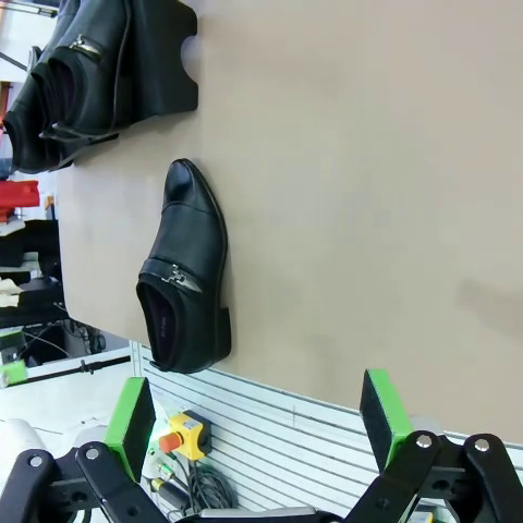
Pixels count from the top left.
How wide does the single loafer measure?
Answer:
About 104 millimeters across.
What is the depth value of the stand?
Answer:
Depth: 464 millimeters.
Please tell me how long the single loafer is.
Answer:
Roughly 274 millimeters.
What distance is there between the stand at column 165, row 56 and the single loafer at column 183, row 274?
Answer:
About 288 millimeters.
